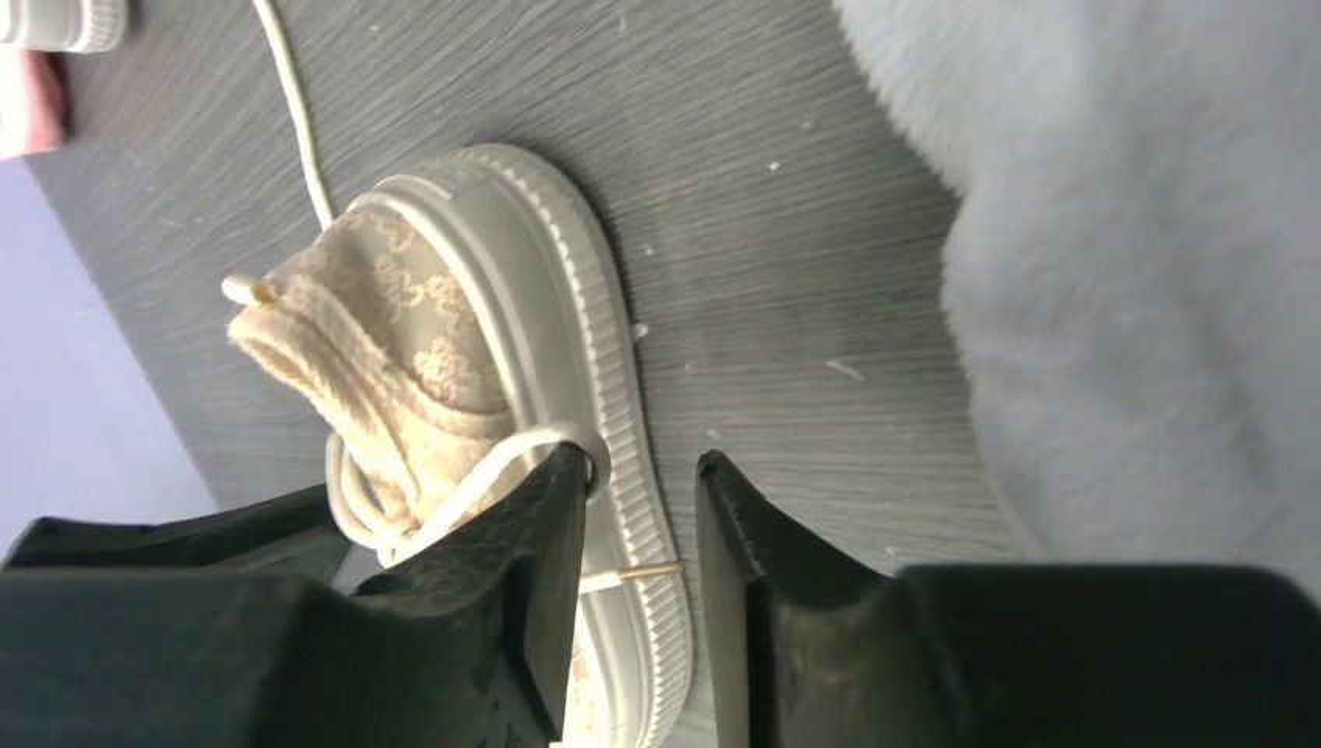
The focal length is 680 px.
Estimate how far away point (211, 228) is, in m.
0.361
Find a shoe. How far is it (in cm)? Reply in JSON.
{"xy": [438, 323], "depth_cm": 17.0}
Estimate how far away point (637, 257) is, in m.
0.187
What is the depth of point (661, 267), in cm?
18.4
